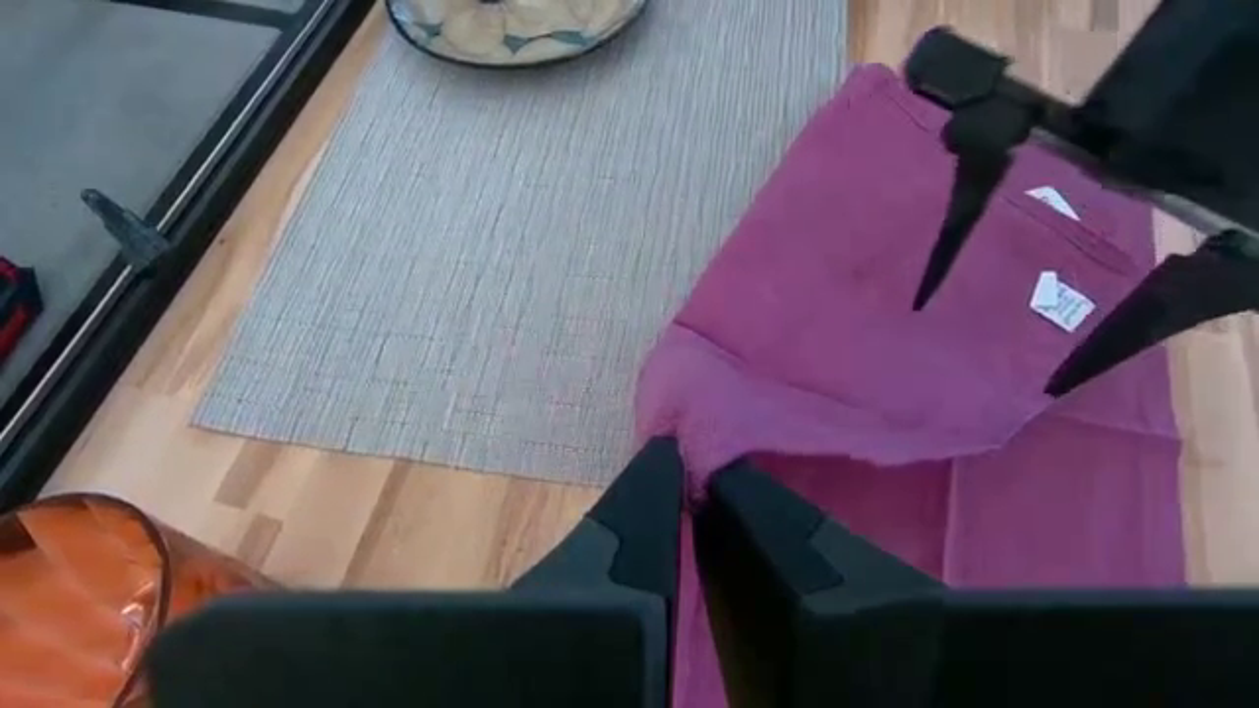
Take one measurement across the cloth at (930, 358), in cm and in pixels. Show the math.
True size ≈ 27.0 cm
Edge pixels: (722, 248), (1177, 490)
Size in the image = sqrt((1177 - 722)^2 + (490 - 248)^2) = 515 px
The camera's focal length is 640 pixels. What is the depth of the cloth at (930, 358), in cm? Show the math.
Distance from the camera = focal length * true size / size in the image = 640 * 27.0 / 515 = 33.6 cm
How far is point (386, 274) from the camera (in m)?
0.399
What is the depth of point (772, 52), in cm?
47.6
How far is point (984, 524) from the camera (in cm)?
31.7
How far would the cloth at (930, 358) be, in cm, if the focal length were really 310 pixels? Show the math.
Distance from the camera = focal length * true size / size in the image = 310 * 27.0 / 515 = 16.3 cm
